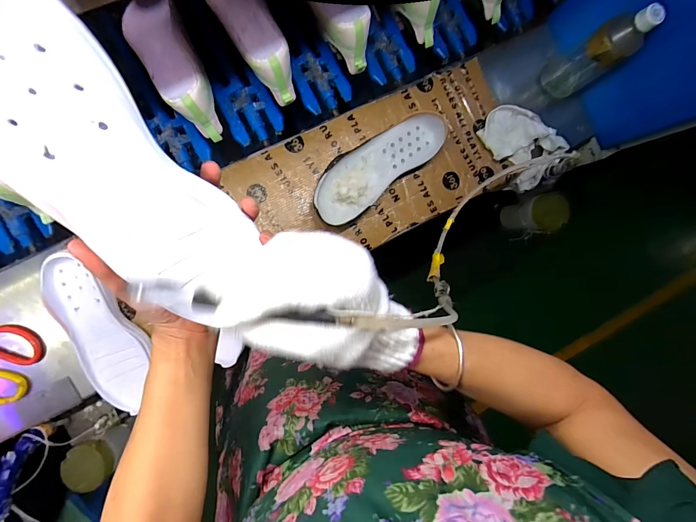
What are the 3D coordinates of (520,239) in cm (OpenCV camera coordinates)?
(40.7, -5.3, 79.2)

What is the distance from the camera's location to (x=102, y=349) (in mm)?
515

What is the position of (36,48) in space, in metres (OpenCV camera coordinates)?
(-0.157, -0.107, 0.163)

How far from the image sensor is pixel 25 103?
17.5cm

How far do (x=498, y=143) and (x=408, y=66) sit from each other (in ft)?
0.713

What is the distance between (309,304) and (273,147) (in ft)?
1.389

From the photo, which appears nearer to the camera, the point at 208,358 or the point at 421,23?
the point at 208,358

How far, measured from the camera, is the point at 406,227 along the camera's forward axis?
59.9 centimetres

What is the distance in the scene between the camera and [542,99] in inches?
25.03

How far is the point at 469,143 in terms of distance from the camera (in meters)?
0.601

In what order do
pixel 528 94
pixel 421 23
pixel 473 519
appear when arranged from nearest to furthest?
pixel 473 519 → pixel 421 23 → pixel 528 94

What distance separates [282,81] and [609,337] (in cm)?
65.6

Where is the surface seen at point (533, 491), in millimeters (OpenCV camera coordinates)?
(99, 123, 180)

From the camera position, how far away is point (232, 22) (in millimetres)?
498

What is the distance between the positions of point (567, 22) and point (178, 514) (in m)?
0.861

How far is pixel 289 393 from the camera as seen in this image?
365mm

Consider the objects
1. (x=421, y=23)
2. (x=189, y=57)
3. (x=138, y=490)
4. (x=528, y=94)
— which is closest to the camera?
(x=138, y=490)

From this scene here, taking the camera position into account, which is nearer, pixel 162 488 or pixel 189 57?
pixel 162 488

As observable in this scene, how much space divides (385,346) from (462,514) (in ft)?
0.339

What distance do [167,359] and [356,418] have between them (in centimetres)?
18.6

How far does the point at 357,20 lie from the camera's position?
0.495 meters

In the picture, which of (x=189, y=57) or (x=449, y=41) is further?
(x=449, y=41)

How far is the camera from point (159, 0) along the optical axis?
49.8 cm
